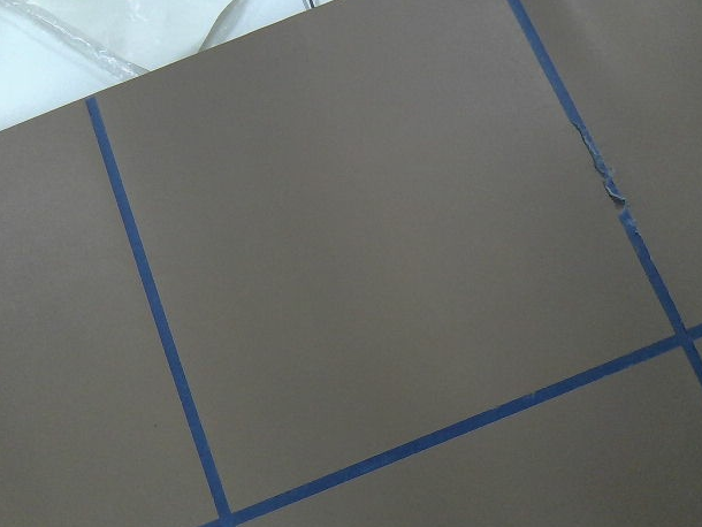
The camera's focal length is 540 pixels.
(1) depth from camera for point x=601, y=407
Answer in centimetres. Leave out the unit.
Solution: 43.5
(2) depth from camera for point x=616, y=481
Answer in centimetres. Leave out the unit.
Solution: 42.5
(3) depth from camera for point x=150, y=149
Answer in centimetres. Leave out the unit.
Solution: 49.4
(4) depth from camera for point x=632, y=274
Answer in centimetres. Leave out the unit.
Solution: 45.3
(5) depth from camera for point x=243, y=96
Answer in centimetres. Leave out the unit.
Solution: 49.9
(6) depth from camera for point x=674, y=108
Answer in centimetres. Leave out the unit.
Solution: 47.5
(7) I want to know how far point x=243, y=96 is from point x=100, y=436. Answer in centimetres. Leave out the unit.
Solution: 32.7
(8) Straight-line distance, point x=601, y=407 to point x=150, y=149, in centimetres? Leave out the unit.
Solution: 45.2
